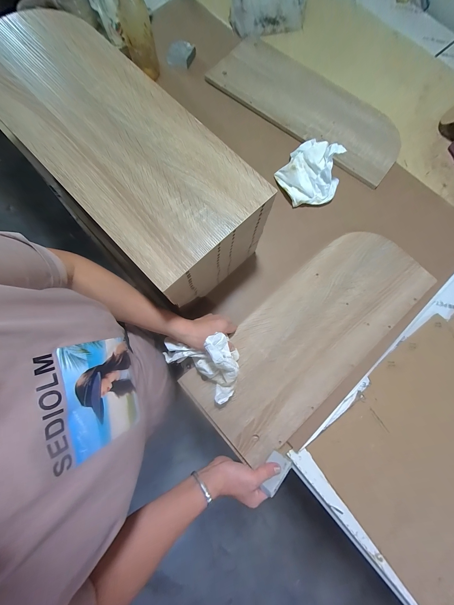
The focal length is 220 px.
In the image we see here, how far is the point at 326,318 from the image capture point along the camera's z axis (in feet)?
1.654

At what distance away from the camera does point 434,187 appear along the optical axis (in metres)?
0.618

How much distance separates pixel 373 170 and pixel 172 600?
84.95 inches

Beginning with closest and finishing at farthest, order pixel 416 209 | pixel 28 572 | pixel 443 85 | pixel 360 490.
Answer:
pixel 28 572
pixel 360 490
pixel 416 209
pixel 443 85

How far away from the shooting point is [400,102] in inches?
26.87

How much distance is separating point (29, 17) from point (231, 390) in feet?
2.536

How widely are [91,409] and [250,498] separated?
328 millimetres

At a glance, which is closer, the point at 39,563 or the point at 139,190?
the point at 39,563

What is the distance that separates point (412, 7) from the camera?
0.764m

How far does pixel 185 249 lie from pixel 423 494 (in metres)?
0.740

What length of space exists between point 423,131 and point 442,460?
2.923 feet

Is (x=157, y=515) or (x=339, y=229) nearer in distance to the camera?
(x=157, y=515)

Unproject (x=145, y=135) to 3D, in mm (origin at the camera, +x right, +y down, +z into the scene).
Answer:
(-133, -273, 360)

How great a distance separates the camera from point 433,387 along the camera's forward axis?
54.0 cm

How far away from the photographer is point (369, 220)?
0.592m

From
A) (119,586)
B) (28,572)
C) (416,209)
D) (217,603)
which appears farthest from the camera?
(217,603)

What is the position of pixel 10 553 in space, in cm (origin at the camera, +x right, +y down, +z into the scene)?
(-14.1, 16.4, 14.3)

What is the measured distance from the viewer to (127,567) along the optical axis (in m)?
0.294

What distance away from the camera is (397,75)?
694mm

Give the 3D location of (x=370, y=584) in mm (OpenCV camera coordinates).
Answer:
(743, 1456, 1140)

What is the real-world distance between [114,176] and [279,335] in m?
0.427

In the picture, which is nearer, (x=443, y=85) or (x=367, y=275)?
(x=367, y=275)

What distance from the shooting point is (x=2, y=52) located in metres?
0.403
